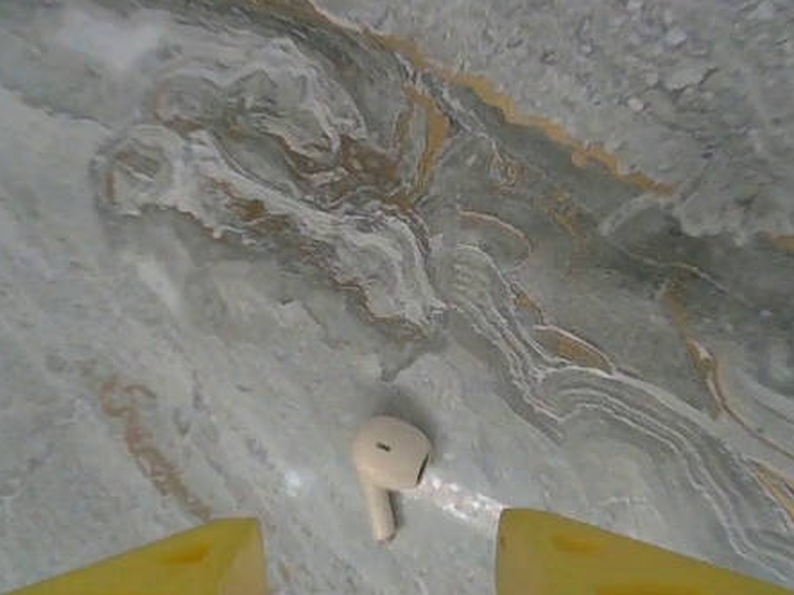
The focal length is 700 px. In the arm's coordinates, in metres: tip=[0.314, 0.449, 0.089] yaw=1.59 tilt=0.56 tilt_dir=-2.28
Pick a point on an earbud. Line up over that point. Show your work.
Earbud: at (393, 450)
Where the gripper would land: (507, 420)
Gap right in the picture ≈ -0.022 m
Gap up in the picture ≈ -0.007 m
Picture right, in the arm's axes = (cos(yaw), sin(yaw)) = (cos(1.59), sin(1.59)) = (-0.019, 1.000)
Picture up, in the arm's axes = (-sin(yaw), cos(yaw)) = (-1.000, -0.019)
Move = gap right * picture right + gap up * picture up = -0.022 * (-0.019, 1.000) + (-0.007) * (-1.000, -0.019) = (0.007, -0.022) m
Target = tip + move = (0.314, 0.449) + (0.007, -0.022) = (0.321, 0.427) m
Distance to move = sqrt(0.007^2 + (-0.022)^2) = 0.023 m
Lined up already (within 0.02 m)? 0.023 >= 0.02, so no
